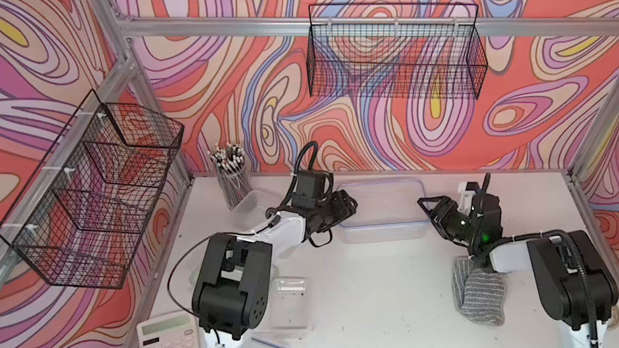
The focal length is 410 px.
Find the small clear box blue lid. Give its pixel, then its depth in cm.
(288, 313), 94.9 cm
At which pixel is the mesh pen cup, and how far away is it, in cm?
(229, 159), 100.7 cm
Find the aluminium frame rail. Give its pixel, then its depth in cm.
(127, 26), 89.4 cm
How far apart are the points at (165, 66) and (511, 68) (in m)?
0.849
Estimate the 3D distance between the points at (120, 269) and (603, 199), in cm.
117.2
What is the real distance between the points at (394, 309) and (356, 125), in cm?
51.5
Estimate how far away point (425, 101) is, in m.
1.092
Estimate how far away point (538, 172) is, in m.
1.268
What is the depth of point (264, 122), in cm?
113.5
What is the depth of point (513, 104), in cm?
108.9
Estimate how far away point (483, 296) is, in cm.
92.1
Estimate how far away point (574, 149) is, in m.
1.211
